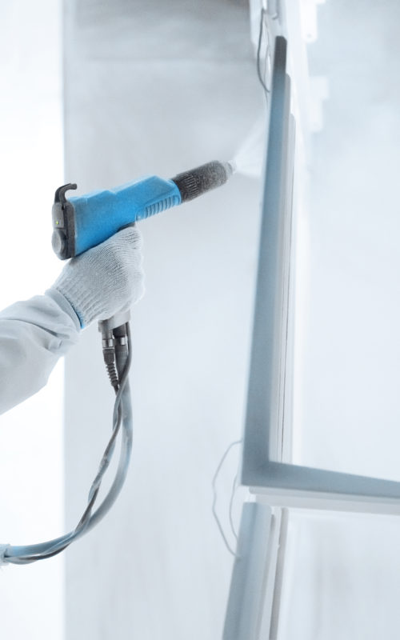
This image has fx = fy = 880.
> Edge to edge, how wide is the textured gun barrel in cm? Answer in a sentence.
A grasp on the textured gun barrel requires a jaw opening of about 3.2 centimetres.
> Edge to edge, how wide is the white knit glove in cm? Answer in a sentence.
A grasp on the white knit glove requires a jaw opening of about 8.5 centimetres.
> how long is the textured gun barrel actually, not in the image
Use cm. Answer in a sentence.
Tip to tip, the textured gun barrel measures about 7.1 centimetres.
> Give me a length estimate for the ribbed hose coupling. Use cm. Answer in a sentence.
The real-world length of the ribbed hose coupling comes to approximately 7.0 centimetres.
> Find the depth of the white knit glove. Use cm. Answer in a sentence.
The distance between the camera and the white knit glove comes out to 102.8 centimetres.
